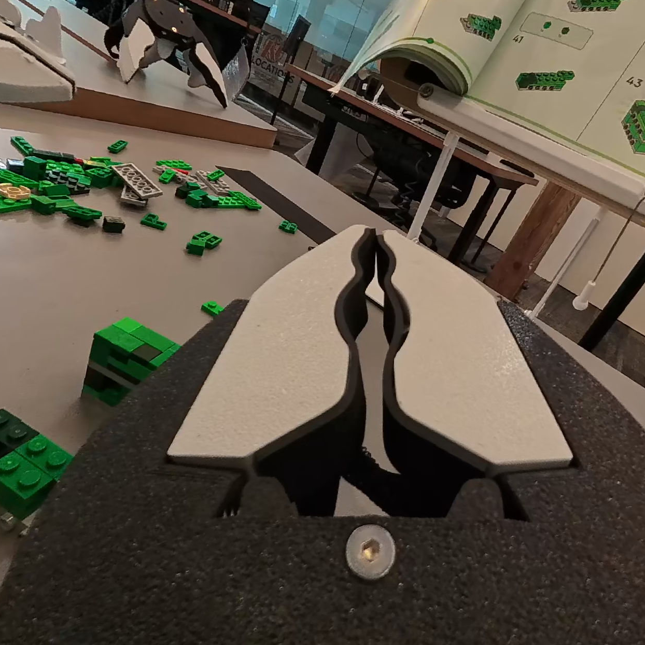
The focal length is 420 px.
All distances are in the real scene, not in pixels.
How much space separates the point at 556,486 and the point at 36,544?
0.229ft

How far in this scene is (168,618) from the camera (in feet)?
0.170

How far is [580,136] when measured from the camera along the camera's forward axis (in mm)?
267

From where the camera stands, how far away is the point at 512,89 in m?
0.289

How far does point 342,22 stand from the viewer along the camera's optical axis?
4.178 meters

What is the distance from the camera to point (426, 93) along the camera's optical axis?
317 millimetres

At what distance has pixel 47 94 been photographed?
16.3 cm

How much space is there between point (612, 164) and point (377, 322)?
0.672 feet

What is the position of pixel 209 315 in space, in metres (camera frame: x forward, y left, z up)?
(0.259, 0.063, 0.007)

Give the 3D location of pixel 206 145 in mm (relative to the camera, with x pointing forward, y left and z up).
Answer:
(533, 144, 232)

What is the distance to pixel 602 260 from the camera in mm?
3101

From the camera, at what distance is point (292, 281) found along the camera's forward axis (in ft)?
0.336

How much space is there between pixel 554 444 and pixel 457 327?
29 mm

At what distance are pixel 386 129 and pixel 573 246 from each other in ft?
7.374

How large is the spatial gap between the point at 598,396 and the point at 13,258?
27.3cm

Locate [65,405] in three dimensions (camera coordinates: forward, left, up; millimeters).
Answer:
(183, 97, -29)

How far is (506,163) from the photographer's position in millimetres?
1971
